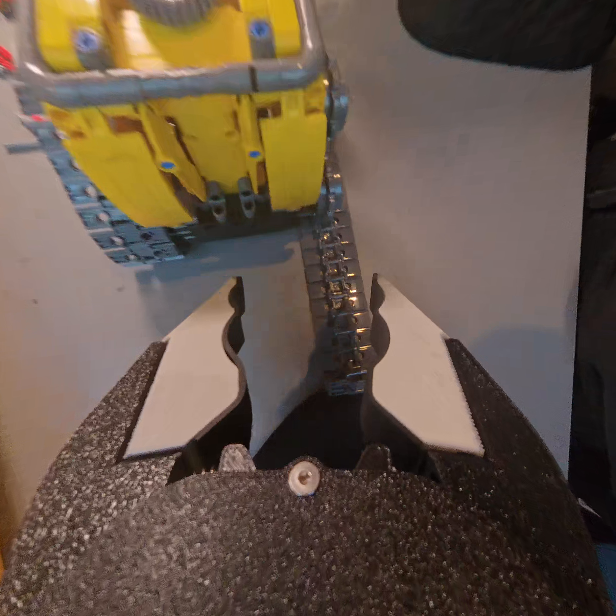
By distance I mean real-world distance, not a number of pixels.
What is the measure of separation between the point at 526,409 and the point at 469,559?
7.56 inches

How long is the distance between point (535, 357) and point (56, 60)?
0.915 feet

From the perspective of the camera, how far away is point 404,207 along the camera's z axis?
7.95 inches

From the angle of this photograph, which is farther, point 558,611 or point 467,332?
point 467,332

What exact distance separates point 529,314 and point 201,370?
22.4cm

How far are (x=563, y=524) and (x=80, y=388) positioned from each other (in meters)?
0.222

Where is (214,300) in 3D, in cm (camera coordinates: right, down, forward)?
(-3.8, -0.3, 11.3)

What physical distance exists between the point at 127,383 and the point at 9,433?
161 mm

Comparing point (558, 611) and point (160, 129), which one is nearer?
point (558, 611)

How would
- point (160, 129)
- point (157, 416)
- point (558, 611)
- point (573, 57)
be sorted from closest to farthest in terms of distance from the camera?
point (558, 611), point (157, 416), point (160, 129), point (573, 57)

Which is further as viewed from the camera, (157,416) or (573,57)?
(573,57)

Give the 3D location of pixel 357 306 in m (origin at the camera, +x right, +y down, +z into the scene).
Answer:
(0.034, -0.001, 0.183)

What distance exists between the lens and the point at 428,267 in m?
0.196

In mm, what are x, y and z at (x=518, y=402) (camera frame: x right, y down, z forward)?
(145, 65, 185)

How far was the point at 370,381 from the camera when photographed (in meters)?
0.078

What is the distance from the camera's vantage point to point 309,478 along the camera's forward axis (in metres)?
0.054

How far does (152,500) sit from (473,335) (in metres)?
0.202

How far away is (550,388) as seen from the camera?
0.188 meters

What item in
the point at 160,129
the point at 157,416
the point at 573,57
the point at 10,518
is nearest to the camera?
the point at 157,416

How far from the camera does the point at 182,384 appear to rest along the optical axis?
7.6 cm

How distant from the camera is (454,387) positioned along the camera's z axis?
0.075 meters

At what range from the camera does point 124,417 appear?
0.222 ft

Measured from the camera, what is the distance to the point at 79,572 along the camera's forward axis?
42 mm
